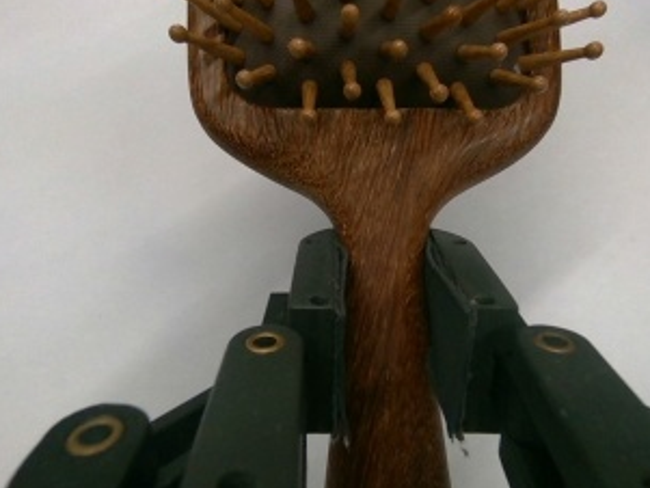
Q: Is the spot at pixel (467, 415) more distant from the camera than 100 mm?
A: no
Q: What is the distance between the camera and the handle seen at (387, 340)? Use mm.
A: 88 mm
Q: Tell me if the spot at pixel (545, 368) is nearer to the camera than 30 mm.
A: no
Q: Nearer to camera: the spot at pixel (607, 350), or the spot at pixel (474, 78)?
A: the spot at pixel (474, 78)
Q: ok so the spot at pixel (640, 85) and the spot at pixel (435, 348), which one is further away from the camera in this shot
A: the spot at pixel (640, 85)
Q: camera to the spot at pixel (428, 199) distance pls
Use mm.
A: 93 mm
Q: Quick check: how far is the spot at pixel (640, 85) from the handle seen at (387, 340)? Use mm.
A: 200 mm
